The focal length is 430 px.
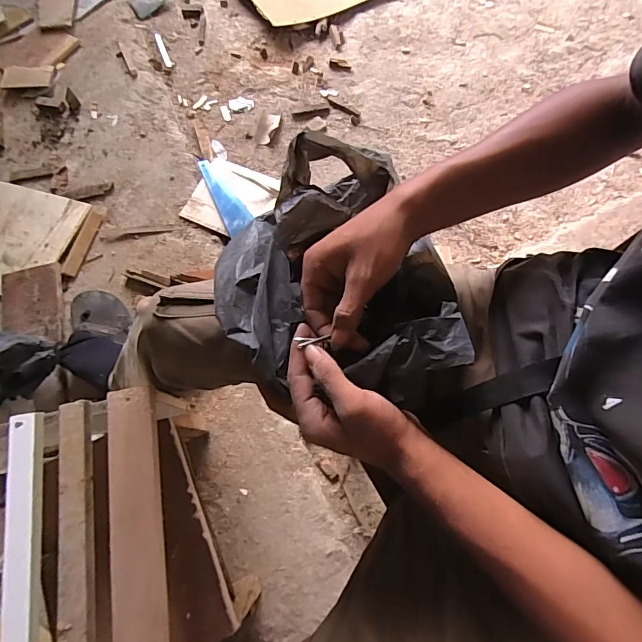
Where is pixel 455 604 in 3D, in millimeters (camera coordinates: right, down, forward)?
(111, 229, 367)

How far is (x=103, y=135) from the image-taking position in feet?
3.715

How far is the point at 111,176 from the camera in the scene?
1.095 m

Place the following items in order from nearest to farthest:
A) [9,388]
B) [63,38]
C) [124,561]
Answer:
[124,561]
[9,388]
[63,38]

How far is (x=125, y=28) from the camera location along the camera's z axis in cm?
124.5

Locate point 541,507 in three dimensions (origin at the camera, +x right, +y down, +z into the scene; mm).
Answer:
(169, 141, 333)

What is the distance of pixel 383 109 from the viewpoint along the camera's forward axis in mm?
1185

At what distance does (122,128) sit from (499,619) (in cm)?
127.7

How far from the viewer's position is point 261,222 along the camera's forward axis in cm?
47.0

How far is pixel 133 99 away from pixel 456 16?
102.6 cm

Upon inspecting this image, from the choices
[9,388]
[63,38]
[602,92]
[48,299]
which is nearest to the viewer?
[602,92]

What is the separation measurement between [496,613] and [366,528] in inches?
21.17

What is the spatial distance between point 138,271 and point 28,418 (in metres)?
0.502

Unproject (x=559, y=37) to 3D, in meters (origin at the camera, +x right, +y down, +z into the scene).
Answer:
(0.744, -0.886, 1.235)

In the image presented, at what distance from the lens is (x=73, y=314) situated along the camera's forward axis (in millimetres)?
980

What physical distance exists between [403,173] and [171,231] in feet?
2.013

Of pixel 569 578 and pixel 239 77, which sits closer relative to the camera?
pixel 569 578

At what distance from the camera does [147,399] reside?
1.779ft

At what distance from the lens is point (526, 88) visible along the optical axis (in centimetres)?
117.9

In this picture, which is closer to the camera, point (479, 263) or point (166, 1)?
point (479, 263)

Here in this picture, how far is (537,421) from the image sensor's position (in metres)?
0.333

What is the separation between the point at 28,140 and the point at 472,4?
4.557ft

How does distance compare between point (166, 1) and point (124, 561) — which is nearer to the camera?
point (124, 561)
